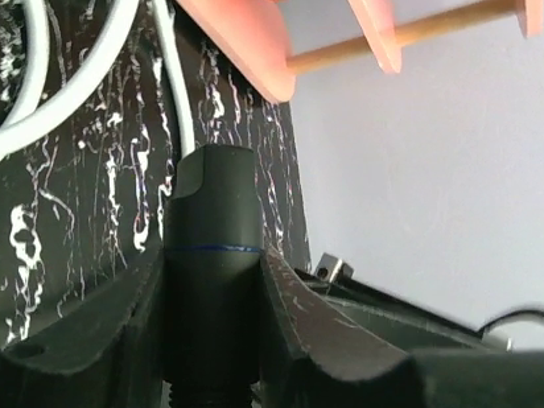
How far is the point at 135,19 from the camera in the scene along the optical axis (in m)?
0.497

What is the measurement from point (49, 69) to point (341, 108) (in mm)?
599

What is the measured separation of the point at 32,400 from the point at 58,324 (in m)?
0.050

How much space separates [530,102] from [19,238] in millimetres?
739

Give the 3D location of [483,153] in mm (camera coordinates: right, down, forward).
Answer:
(320, -77, 816)

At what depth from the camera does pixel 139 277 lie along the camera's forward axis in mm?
113

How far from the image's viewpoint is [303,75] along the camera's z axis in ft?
3.049

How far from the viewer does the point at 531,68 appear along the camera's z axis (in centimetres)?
79.5

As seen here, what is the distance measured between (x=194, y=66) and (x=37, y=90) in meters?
0.271

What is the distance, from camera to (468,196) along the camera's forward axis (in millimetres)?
822

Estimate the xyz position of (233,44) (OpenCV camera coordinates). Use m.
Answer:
(-0.050, -0.202, 0.642)

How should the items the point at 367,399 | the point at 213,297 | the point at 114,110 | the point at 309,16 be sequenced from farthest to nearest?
1. the point at 309,16
2. the point at 114,110
3. the point at 213,297
4. the point at 367,399

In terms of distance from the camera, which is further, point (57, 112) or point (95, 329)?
point (57, 112)

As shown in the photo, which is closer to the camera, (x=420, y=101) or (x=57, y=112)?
(x=57, y=112)

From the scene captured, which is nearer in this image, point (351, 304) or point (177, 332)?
point (177, 332)

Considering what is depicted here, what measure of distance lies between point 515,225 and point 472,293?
0.395 ft

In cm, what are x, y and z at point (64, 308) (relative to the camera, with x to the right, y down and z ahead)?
(-15.0, 7.6, 36.0)

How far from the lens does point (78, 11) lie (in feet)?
1.383

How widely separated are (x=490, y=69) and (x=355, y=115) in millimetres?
213

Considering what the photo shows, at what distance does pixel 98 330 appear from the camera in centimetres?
8.3

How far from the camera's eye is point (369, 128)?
88.2 centimetres

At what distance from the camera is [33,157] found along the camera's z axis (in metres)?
0.354

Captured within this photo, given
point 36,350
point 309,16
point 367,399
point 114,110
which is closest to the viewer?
point 367,399
